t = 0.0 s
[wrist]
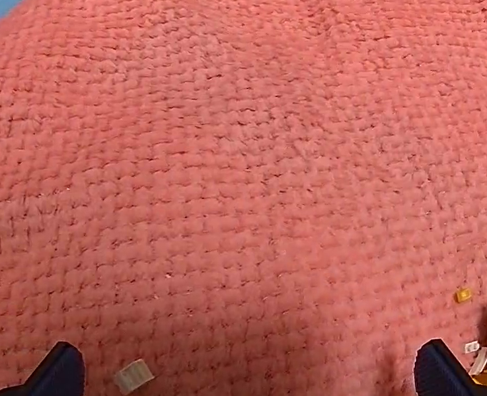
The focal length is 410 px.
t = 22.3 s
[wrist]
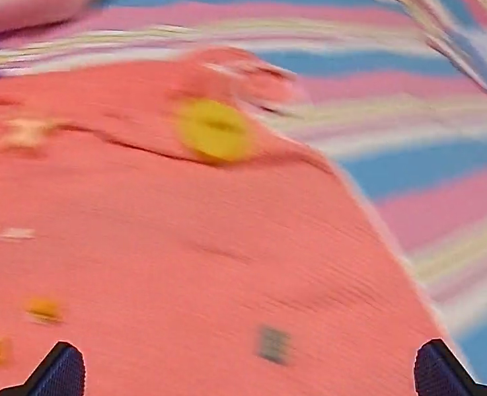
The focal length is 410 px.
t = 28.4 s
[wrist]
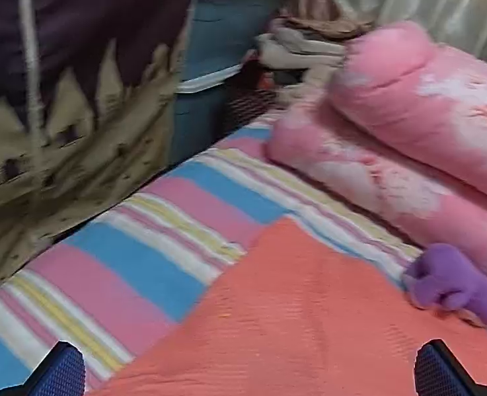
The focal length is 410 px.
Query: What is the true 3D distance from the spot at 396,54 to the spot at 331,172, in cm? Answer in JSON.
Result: {"result_cm": 23.8}
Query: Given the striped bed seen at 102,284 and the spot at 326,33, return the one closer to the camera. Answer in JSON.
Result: {"result": "striped bed seen at 102,284"}
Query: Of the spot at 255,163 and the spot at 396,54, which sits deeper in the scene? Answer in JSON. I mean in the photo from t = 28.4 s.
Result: {"result": "spot at 255,163"}
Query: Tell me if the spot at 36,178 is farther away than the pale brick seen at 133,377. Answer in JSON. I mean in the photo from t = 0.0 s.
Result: {"result": true}
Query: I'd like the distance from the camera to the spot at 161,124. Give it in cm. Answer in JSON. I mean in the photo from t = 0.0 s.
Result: {"result_cm": 16.7}
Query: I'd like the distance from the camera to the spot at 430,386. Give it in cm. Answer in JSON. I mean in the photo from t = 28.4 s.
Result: {"result_cm": 9.5}
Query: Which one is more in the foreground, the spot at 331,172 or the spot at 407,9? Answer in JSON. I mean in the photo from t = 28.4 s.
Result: {"result": "spot at 331,172"}
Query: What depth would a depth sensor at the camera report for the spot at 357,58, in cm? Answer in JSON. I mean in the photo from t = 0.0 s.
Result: {"result_cm": 20.0}
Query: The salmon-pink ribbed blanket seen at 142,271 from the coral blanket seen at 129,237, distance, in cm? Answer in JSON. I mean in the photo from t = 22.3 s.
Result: {"result_cm": 3.6}
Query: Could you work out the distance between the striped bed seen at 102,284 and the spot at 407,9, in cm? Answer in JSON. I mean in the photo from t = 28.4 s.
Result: {"result_cm": 144.2}
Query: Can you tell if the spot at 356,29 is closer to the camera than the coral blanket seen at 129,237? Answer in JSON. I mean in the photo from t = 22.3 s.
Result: {"result": false}
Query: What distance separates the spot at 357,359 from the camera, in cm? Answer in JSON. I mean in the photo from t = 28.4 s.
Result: {"result_cm": 48.9}
